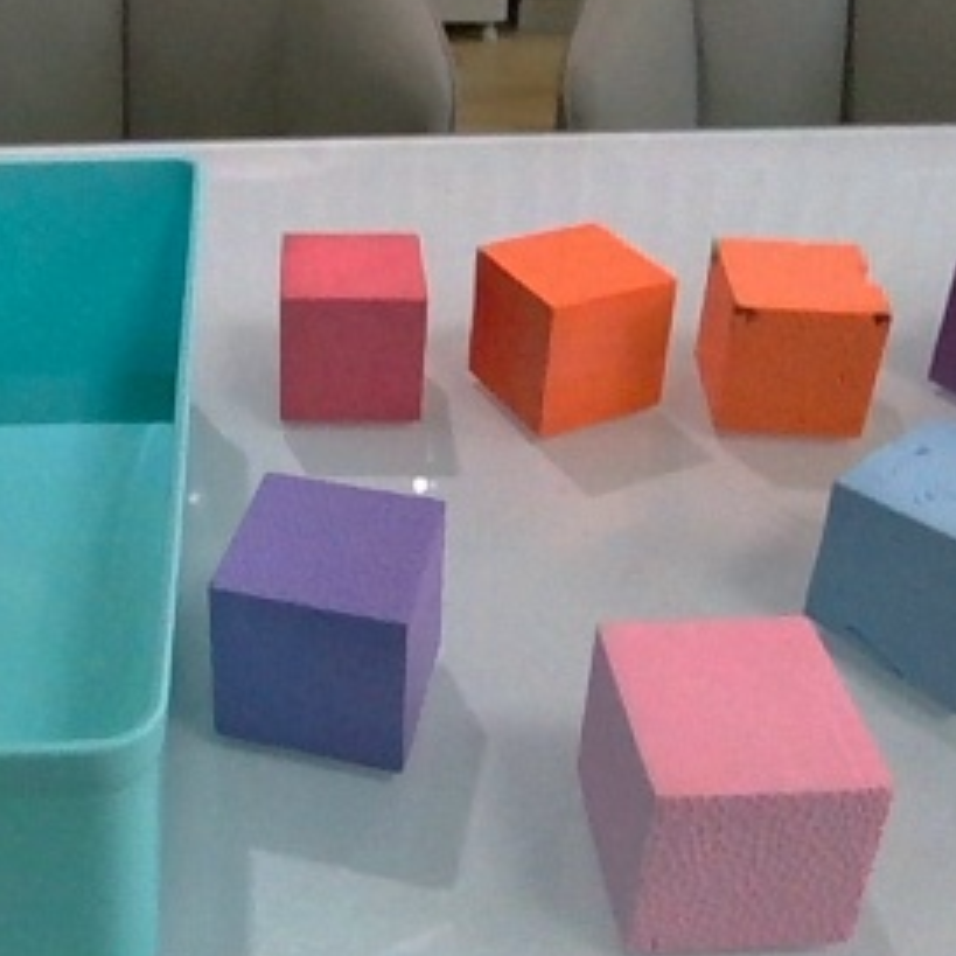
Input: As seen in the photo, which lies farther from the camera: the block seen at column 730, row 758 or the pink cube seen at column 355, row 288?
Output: pink cube
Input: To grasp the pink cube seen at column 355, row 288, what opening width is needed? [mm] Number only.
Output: 57
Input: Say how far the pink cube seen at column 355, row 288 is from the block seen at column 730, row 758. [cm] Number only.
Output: 26.0
